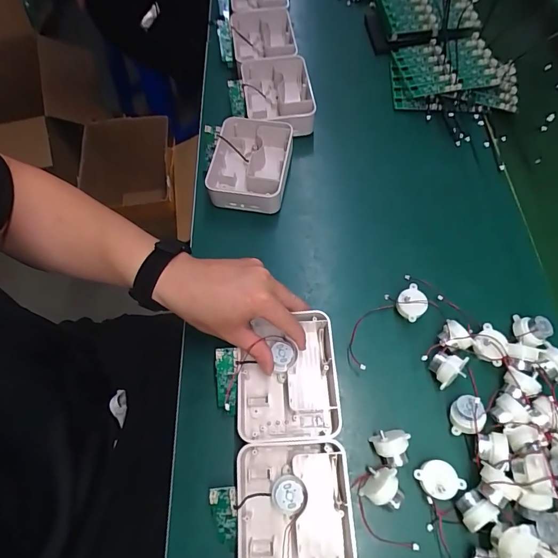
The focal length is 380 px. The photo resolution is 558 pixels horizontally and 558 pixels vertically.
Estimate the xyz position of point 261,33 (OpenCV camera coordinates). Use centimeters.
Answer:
(-3.0, -41.7, 64.7)

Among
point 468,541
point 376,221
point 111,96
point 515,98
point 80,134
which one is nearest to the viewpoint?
point 468,541

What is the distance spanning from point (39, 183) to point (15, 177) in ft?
0.067

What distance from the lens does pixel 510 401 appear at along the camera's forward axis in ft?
1.242

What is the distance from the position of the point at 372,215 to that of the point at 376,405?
0.238 meters

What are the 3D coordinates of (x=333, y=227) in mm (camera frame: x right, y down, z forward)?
(73, -69, 507)

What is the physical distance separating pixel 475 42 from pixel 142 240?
1.991 feet

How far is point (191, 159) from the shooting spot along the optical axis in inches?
44.80

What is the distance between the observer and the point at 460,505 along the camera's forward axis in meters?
0.347

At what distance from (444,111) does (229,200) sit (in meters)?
0.357

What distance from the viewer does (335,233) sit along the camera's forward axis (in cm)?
50.7

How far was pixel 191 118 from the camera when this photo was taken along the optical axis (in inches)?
50.01

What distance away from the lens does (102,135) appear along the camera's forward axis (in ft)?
3.791

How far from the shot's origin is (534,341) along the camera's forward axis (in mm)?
407

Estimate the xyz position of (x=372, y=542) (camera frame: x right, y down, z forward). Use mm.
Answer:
(87, 245, 353)

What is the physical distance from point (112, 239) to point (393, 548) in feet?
1.289

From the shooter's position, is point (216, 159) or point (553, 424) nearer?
point (553, 424)

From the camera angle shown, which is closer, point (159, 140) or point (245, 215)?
point (245, 215)

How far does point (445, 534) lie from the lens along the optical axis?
1.155 feet

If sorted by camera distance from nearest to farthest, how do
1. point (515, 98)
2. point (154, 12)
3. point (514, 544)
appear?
point (514, 544)
point (515, 98)
point (154, 12)

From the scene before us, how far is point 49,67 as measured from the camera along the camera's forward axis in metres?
1.203

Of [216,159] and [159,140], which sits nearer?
[216,159]

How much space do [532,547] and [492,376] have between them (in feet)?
0.491
